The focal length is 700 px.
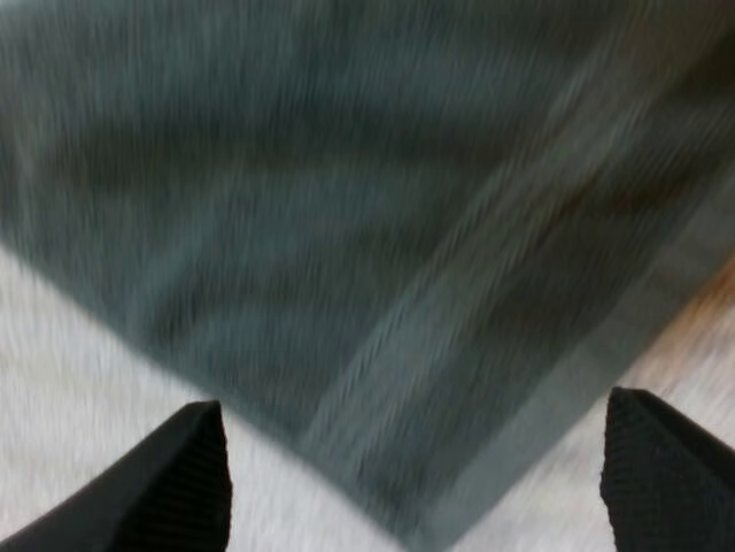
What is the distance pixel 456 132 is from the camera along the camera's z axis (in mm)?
236

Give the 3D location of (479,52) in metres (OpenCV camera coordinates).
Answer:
(0.034, -0.077, 0.230)

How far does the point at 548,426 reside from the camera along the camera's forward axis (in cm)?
24.3

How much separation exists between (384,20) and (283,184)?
0.07 metres

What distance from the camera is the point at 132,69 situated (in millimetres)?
273

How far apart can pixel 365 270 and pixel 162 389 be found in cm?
10.4

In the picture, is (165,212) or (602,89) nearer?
(602,89)

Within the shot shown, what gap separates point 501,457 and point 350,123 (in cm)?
13.0

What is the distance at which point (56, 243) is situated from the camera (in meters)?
0.30

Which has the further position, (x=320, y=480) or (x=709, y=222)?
(x=320, y=480)

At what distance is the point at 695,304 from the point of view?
22.4 centimetres

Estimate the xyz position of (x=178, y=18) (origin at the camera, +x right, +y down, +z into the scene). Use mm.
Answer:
(-75, -101, 267)

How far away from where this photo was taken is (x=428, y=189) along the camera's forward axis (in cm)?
24.2

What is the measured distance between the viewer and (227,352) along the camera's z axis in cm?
27.9

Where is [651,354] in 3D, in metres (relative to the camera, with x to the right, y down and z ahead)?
(0.090, 0.022, 0.230)

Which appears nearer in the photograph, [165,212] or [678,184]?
[678,184]

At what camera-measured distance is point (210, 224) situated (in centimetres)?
27.2

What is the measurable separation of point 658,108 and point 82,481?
0.27m

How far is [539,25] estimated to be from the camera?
223 millimetres

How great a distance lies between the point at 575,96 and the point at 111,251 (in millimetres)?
189

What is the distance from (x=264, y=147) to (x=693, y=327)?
16.0cm
